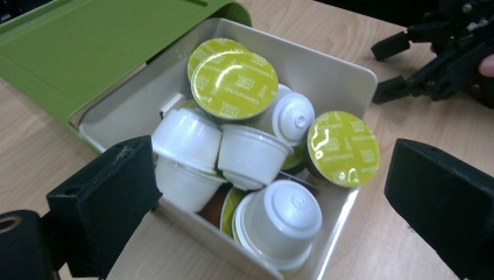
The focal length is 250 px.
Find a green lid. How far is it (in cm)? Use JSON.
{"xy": [341, 142], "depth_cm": 16.9}
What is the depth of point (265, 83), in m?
0.156
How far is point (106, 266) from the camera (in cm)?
6.5
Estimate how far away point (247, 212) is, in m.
0.153
